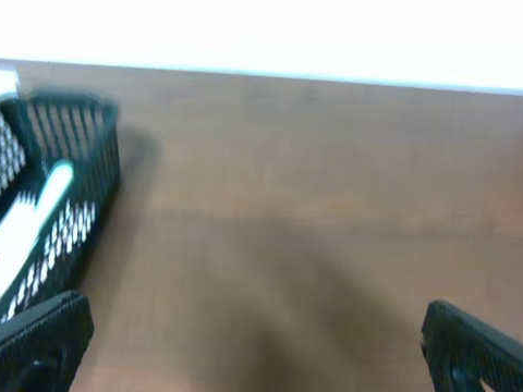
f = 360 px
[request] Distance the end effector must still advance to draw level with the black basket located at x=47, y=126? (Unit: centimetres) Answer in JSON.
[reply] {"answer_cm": 30.2}
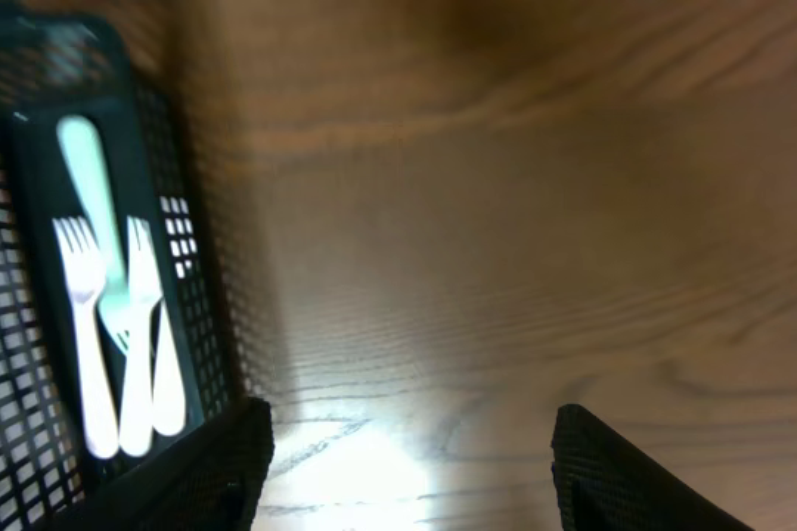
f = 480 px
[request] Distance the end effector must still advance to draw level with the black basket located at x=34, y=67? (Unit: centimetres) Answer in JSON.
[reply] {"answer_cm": 20.0}
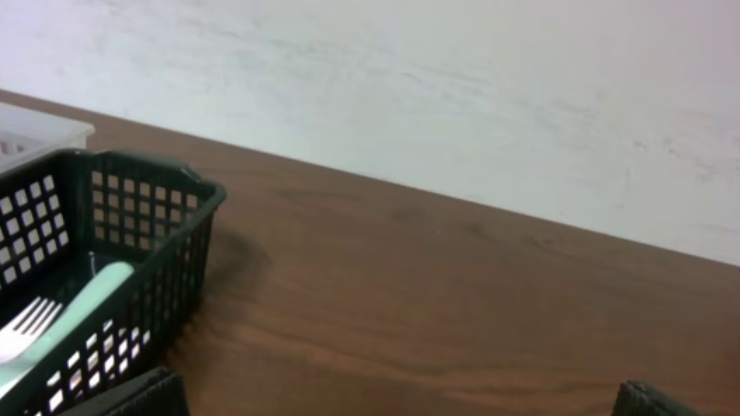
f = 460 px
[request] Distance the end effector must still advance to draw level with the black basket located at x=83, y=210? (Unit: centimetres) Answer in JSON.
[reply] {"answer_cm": 24.4}
